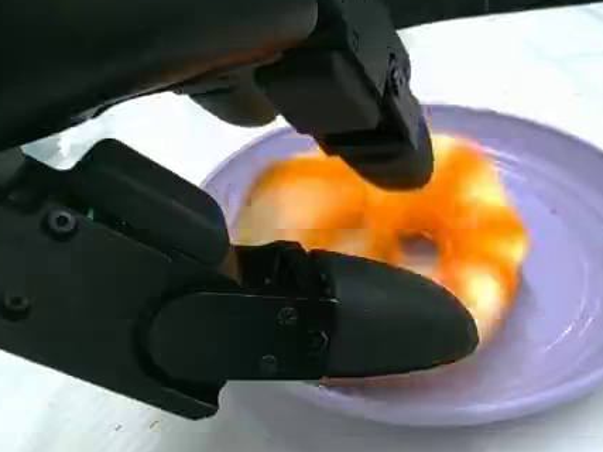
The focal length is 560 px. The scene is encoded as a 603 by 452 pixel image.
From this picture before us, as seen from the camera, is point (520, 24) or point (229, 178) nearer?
point (229, 178)

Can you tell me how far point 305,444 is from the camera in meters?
0.175

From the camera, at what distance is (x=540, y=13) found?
49.7 centimetres

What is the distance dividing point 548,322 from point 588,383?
4.5 centimetres

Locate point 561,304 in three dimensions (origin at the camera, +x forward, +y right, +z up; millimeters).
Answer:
(205, 97, -29)

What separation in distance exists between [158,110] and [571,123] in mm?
274

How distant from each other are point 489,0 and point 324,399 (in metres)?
0.725

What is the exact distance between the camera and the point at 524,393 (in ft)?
0.579

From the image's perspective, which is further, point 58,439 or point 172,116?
point 172,116

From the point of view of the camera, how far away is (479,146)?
28.4 centimetres

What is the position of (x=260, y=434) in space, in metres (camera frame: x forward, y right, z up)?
(0.180, -0.013, -0.065)

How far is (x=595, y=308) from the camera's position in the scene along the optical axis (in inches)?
7.92

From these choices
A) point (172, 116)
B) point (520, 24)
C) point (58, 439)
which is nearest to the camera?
point (58, 439)

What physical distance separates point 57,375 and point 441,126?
20.9cm

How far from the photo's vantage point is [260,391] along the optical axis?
19.3 cm

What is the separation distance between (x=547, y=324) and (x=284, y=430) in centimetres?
10.0

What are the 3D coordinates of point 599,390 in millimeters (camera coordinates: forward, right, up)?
(177, 96, -53)

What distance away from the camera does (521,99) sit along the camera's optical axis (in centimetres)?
35.6

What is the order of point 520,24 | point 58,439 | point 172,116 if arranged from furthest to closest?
point 520,24, point 172,116, point 58,439

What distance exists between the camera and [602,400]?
0.175m

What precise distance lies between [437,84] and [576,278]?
0.214m

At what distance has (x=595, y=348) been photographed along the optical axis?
0.186 metres
